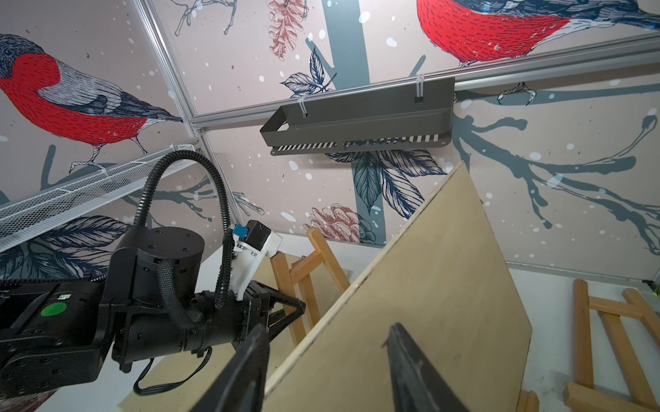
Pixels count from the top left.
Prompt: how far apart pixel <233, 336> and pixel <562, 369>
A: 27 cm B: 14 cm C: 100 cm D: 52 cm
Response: D

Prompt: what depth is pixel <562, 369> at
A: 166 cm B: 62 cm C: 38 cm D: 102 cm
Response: C

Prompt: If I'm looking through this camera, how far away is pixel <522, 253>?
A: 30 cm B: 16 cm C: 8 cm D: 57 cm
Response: D

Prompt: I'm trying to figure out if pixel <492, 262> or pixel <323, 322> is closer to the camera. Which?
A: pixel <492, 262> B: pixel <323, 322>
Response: B

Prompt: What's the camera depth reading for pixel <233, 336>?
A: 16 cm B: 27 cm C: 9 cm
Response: B

